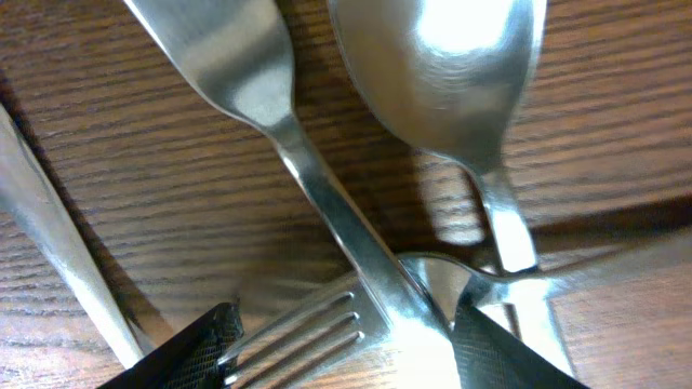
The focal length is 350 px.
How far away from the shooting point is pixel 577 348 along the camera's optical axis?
106 mm

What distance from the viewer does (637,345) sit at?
0.106m

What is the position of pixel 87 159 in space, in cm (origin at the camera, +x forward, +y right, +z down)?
(8.6, -6.3, -0.8)

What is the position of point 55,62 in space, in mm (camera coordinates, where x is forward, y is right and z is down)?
(80, -66, -30)

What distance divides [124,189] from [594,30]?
0.394 ft

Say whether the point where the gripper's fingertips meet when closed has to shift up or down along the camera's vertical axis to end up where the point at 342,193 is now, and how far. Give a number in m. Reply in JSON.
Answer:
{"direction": "up", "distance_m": 0.035}

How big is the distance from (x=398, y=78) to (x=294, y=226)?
0.147 feet

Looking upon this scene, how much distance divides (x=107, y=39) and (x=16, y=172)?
4.1 centimetres

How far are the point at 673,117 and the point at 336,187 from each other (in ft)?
0.283

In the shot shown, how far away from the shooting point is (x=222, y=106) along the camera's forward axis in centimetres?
8.1

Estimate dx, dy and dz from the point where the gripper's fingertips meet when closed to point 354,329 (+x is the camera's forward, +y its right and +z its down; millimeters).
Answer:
(2, 3, 3)

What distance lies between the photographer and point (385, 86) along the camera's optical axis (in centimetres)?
8.1

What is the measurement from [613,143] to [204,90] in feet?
0.334

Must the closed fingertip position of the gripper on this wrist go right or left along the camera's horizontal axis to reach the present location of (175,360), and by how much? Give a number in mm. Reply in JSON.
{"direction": "left", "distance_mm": 30}

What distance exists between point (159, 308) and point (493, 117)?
0.336 feet

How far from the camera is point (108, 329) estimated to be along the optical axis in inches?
3.90

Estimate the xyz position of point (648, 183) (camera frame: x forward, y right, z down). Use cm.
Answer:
(9.2, 8.1, -0.3)

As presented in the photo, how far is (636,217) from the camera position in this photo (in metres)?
0.095

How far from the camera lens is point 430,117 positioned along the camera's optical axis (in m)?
0.084

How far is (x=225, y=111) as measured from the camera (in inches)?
3.23

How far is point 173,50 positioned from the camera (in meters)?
0.078

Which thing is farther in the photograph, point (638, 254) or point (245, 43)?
point (638, 254)

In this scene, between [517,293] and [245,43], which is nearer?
[245,43]

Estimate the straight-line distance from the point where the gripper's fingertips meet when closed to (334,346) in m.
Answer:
0.009
